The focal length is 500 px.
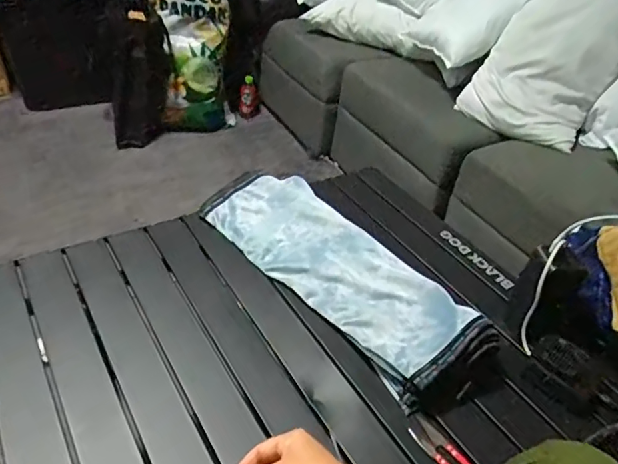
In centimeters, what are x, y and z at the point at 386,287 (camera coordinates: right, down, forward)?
(10.7, 7.6, 68.9)

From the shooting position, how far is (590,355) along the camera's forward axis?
0.625 meters

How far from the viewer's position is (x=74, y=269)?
2.287 feet

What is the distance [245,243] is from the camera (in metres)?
0.759

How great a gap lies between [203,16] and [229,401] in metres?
1.448

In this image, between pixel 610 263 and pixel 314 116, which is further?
pixel 314 116

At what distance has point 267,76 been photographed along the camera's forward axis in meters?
1.968

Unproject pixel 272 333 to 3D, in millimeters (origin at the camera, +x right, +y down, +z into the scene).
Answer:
(-47, 131, 654)

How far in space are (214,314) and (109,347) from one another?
0.129m

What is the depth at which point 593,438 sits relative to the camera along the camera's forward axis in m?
0.591

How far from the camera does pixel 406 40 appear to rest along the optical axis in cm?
156.9

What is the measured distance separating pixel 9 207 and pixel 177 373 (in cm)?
134.1

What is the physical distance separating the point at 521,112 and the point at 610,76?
0.212 meters

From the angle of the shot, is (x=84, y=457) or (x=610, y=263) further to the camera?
(x=610, y=263)

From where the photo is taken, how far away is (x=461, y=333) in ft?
1.941

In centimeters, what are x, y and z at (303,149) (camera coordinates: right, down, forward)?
(-2.2, -31.6, 189.6)

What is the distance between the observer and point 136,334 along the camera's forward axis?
0.626 m

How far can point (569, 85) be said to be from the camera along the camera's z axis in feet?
4.146

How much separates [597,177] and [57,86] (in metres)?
1.827

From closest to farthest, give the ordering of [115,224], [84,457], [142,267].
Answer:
1. [84,457]
2. [142,267]
3. [115,224]

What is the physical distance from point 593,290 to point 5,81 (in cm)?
206.7

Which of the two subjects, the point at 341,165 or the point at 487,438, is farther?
the point at 341,165

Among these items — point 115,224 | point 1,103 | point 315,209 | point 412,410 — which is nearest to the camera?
point 412,410
